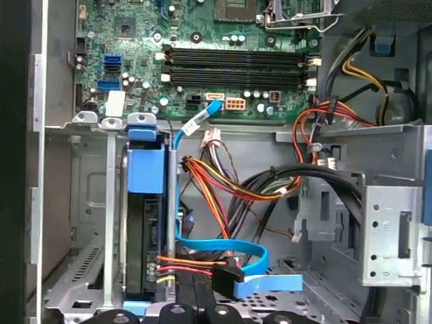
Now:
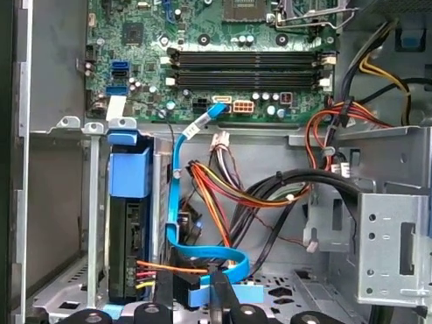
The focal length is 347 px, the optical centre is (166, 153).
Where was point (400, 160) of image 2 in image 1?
[391, 155]
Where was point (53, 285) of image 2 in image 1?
[58, 284]
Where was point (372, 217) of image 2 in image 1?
[376, 207]
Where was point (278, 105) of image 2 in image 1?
[267, 103]
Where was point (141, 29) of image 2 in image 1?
[133, 24]
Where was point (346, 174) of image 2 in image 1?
[334, 168]
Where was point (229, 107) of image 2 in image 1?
[222, 104]
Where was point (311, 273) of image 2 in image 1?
[295, 262]
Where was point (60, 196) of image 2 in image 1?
[55, 193]
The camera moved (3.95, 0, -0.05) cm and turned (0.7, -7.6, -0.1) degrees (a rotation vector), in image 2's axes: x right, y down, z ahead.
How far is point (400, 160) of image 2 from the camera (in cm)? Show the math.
Same point in image 1: (391, 155)
Lens distortion: small
With the camera's turn undone = (391, 155) rotated by (-0.7, 7.6, 0.1) degrees = (463, 160)
Parallax in x = 463 - 400 = 63 px
Pixels from centre = 463 - 166 = 297 px
Depth = (focal length * move right - pixels from centre * move ahead) / parallax = (347 * 3.95 - 297 * (-0.05)) / 63 = (1370.65 - (-14.85)) / 63 = 1385.5 / 63 = 22.0 cm
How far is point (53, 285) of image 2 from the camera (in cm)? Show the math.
Same point in image 1: (58, 284)
Lens distortion: small
With the camera's turn undone = (58, 284) rotated by (-0.7, 7.6, 0.1) degrees = (106, 285)
Parallax in x = 106 - 53 = 53 px
Pixels from centre = 106 - 166 = -60 px
Depth = (focal length * move right - pixels from centre * move ahead) / parallax = (347 * 3.95 - (-60) * (-0.05)) / 53 = (1370.65 - 3) / 53 = 1367.65 / 53 = 25.8 cm
